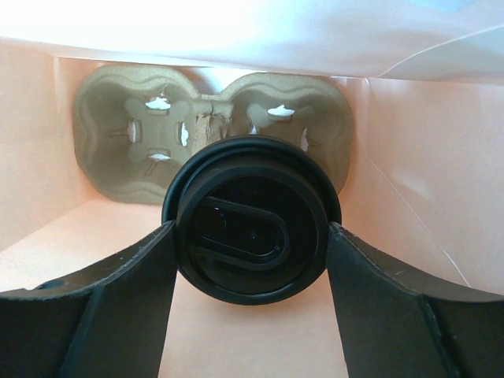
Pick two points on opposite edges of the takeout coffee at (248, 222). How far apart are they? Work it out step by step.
Physical span ≈ 8.3 cm
Endpoints: (223, 300), (276, 140)
Apparent span = sqrt((276 - 223)^2 + (300 - 140)^2) = 169 px
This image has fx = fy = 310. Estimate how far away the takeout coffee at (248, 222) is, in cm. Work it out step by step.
Distance = focal length * physical span / apparent span = 310 * 8.3 / 169 = 15.2 cm
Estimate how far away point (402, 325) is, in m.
0.070
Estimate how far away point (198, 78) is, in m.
0.265
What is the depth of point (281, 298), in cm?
15.6
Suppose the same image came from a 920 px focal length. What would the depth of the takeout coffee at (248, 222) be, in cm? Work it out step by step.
Distance = focal length * physical span / apparent span = 920 * 8.3 / 169 = 45.2 cm
